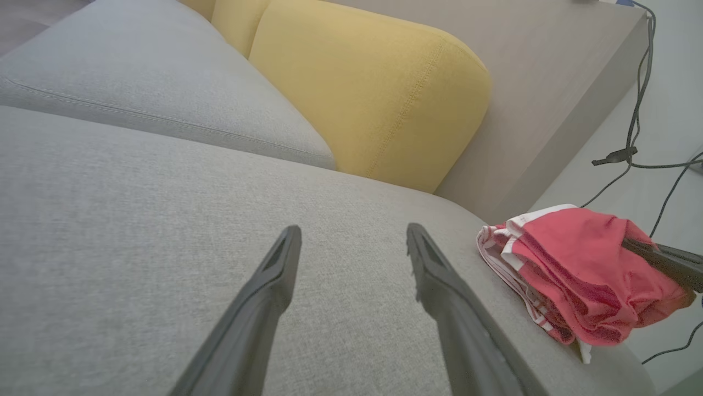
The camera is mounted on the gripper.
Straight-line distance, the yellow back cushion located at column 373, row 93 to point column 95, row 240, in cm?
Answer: 58.3
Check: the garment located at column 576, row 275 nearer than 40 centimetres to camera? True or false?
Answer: True
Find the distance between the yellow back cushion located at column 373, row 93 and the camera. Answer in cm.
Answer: 61.2
